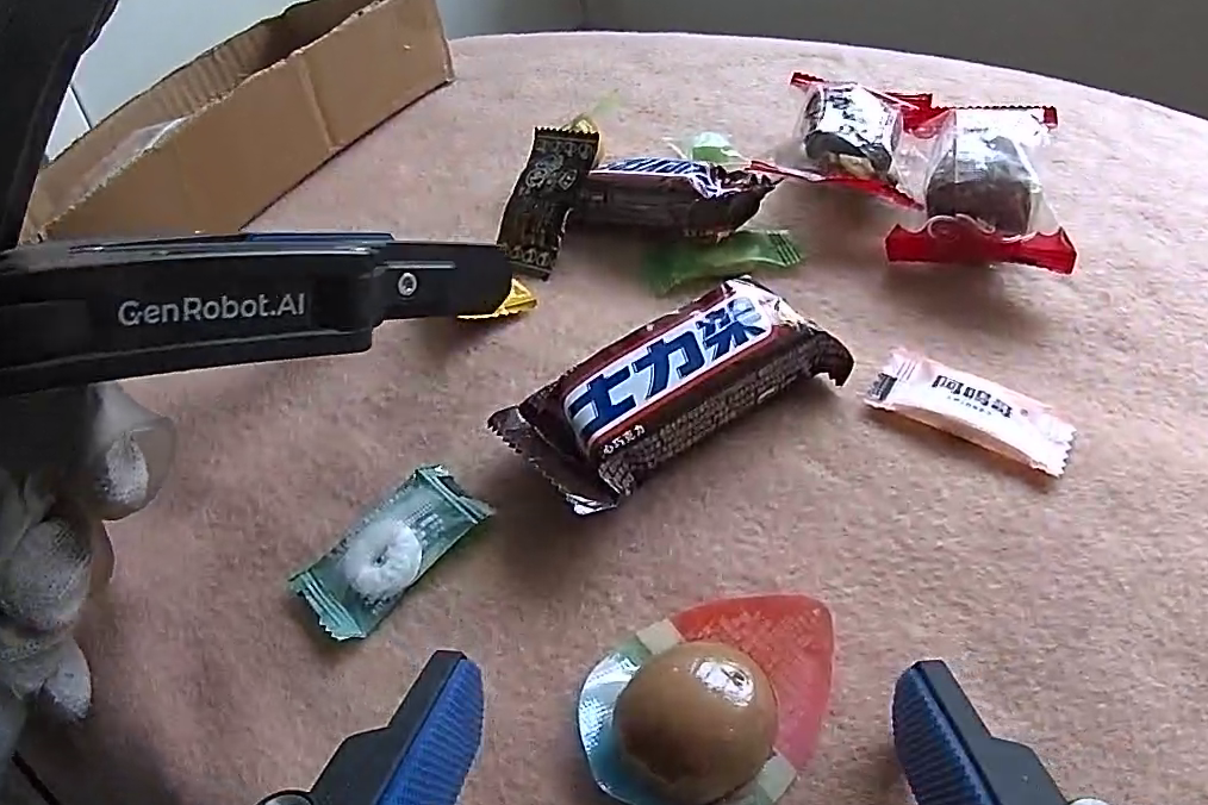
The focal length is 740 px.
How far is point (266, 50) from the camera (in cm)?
38.3
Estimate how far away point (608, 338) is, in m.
0.194
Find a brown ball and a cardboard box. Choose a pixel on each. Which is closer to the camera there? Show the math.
Brown ball: at (692, 717), depth ≈ 11.2 cm
Cardboard box: at (243, 120), depth ≈ 25.6 cm
Depths: 11.2 < 25.6
Closer to the camera: brown ball
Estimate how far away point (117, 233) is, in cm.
22.2
